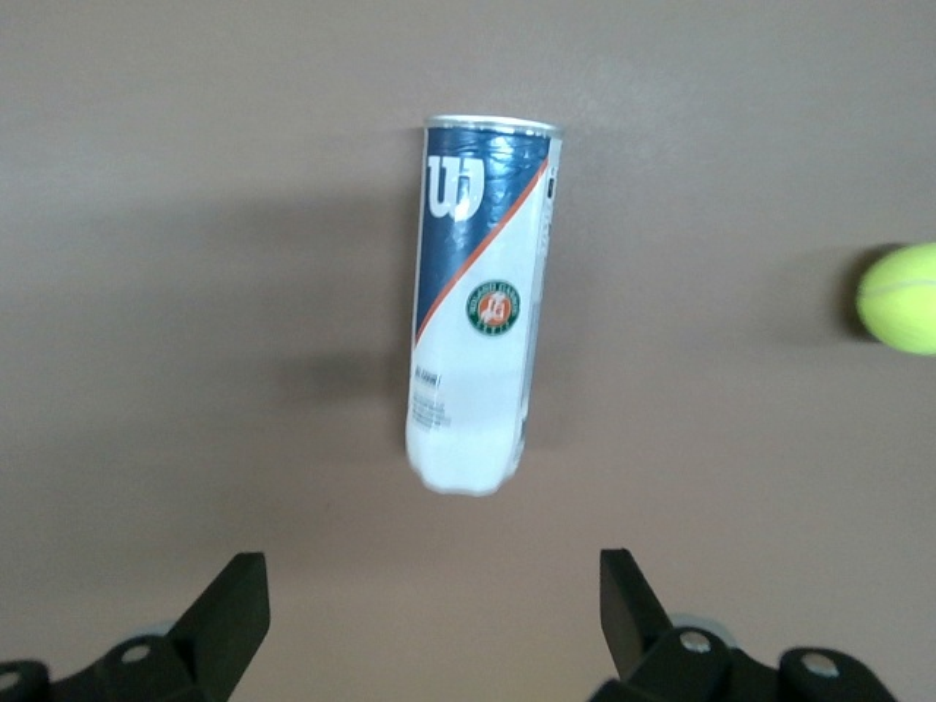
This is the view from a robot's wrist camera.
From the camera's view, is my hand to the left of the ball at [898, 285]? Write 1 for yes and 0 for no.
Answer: 1
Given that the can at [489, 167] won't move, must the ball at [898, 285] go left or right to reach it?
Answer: left
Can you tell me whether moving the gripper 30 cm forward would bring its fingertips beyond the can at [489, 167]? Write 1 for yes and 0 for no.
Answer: 1
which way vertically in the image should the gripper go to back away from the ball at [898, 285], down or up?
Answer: down
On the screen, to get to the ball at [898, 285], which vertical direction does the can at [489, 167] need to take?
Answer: down
